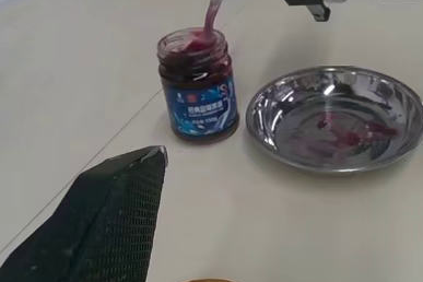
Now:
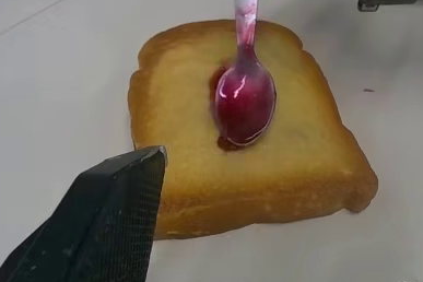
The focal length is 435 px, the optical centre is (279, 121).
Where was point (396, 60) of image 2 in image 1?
[368, 275]
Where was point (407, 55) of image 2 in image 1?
[378, 263]
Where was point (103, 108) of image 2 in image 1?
out of view
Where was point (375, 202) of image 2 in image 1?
out of view
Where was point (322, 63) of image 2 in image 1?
out of view
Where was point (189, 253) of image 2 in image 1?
out of view
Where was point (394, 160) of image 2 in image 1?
out of view
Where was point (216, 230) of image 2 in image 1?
out of view
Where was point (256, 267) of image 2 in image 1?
out of view
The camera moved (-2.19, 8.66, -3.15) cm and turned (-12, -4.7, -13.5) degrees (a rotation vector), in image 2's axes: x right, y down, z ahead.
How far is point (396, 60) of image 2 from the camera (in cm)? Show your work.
Same point in image 1: (368, 275)
Lens distortion: small
With the camera's turn undone = (368, 275) rotated by (12, 4.7, 13.5) degrees = (373, 200)
Shift in y = 200 - 60 = 140 px
Pixels from centre = 200 - 121 = 79 px
Depth = (focal length * move down - pixels from centre * move ahead) / shift = (435 * 8.66 - 79 * (-3.15)) / 140 = (3767.1 - (-248.85)) / 140 = 4015.95 / 140 = 28.7 cm
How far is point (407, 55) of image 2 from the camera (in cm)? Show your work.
Same point in image 1: (378, 263)
Lens distortion: small
With the camera's turn undone = (378, 263) rotated by (12, 4.7, 13.5) degrees = (386, 192)
Shift in y = 192 - 55 = 137 px
Pixels from centre = 192 - 121 = 71 px
Depth = (focal length * move down - pixels from centre * move ahead) / shift = (435 * 8.66 - 71 * (-3.15)) / 137 = (3767.1 - (-223.65)) / 137 = 3990.75 / 137 = 29.1 cm
